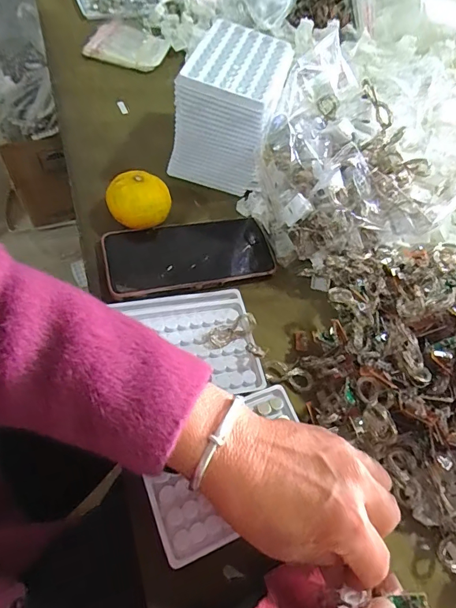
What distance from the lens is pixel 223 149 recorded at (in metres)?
0.446

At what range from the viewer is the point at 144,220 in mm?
423

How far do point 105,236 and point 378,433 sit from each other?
12.40 inches

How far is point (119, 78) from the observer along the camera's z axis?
57.9 centimetres

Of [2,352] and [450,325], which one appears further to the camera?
[450,325]

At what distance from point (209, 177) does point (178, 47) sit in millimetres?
288

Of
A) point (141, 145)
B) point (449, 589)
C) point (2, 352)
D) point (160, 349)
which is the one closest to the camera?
point (2, 352)

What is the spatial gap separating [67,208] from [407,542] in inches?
55.15

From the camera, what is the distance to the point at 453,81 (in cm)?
52.8

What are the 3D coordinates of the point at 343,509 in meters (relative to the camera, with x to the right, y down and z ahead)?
(0.061, 0.108, 0.209)

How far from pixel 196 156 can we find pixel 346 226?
0.188 metres

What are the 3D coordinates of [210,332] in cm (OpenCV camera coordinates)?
(-1.5, 2.7, 38.0)

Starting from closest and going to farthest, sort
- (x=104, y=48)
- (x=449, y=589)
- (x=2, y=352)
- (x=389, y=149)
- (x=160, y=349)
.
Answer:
(x=2, y=352) < (x=160, y=349) < (x=449, y=589) < (x=389, y=149) < (x=104, y=48)

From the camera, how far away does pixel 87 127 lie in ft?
1.753

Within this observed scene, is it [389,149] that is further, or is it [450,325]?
[389,149]

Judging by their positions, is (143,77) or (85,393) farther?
(143,77)

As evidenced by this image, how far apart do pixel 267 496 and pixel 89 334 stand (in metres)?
0.134

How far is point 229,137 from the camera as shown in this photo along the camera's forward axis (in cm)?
43.3

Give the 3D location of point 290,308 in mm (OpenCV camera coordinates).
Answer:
(65, 6, 420)

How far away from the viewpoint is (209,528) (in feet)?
0.968

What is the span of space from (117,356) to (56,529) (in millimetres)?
265

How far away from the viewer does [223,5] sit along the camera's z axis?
2.171 feet

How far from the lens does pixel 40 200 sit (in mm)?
1379
